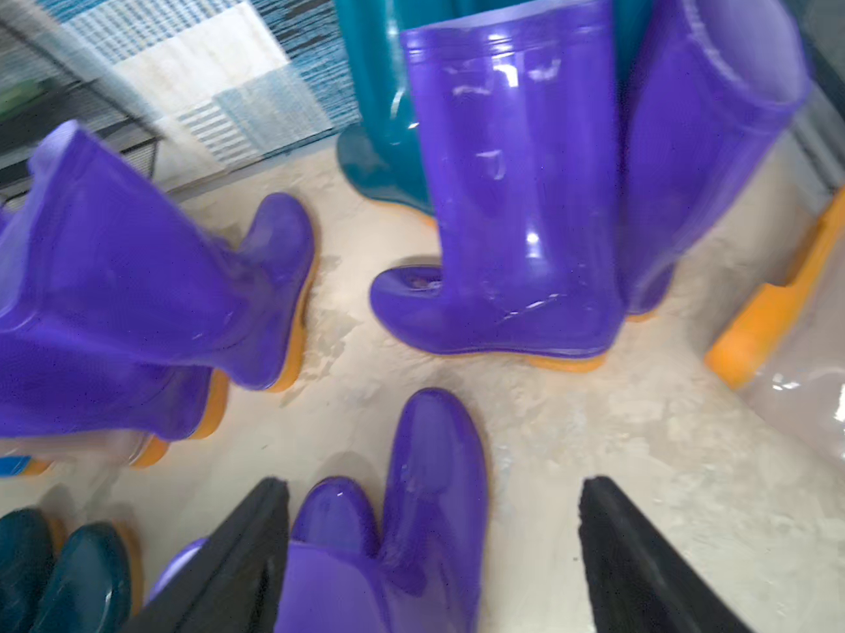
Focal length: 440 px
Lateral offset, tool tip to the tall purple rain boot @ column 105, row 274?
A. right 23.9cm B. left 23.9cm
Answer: B
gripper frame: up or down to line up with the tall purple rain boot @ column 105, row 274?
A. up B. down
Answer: B
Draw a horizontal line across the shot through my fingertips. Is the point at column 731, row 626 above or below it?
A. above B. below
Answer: B
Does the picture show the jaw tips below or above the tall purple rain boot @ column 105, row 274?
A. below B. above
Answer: A
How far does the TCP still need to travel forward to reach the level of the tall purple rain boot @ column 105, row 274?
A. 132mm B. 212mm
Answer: B
